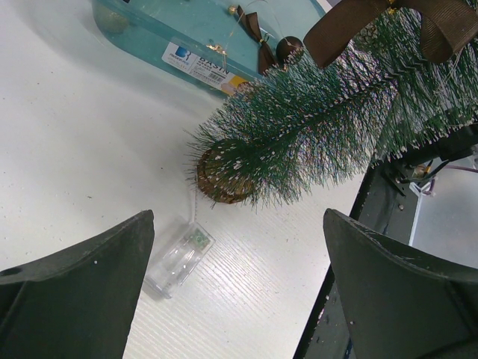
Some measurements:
how far is the hand from the tree seen at [304, 126] at the finger tips
Answer in centimetres. Answer: 12.7 cm
how far is the hand from the brown faceted ball ornament seen at [289, 45] at the finger tips
Answer in centimetres. Answer: 42.4 cm
